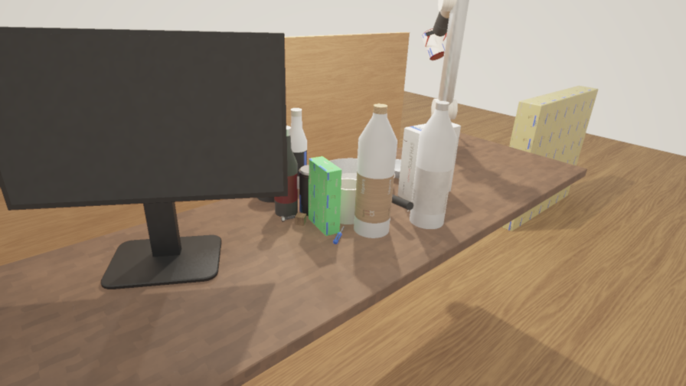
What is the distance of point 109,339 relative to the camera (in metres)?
0.698

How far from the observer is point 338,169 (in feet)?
3.164

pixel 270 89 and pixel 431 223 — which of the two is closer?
pixel 270 89

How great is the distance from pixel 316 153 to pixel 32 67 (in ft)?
3.816

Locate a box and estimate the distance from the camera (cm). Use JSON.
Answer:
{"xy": [325, 194], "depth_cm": 98.0}

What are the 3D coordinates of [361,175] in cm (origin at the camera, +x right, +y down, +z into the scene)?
(4.3, -3.9, 96.8)

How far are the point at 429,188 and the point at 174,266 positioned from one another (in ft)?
1.969

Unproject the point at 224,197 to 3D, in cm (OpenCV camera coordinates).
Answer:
(-24.1, 0.9, 86.1)

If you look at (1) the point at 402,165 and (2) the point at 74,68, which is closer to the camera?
(2) the point at 74,68

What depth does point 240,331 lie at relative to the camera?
0.726m

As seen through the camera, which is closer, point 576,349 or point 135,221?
point 135,221

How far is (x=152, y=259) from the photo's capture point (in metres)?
0.890

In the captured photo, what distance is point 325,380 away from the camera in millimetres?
1632

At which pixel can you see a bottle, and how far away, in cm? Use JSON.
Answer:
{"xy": [433, 169], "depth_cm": 100.2}

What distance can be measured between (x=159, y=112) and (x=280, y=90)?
22.1 cm

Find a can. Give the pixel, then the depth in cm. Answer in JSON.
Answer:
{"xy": [434, 46], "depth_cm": 171.5}

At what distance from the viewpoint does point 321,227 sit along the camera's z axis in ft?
3.391

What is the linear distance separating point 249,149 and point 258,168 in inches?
1.67

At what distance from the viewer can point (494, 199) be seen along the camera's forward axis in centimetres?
124.3

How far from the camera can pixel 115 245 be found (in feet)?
3.118
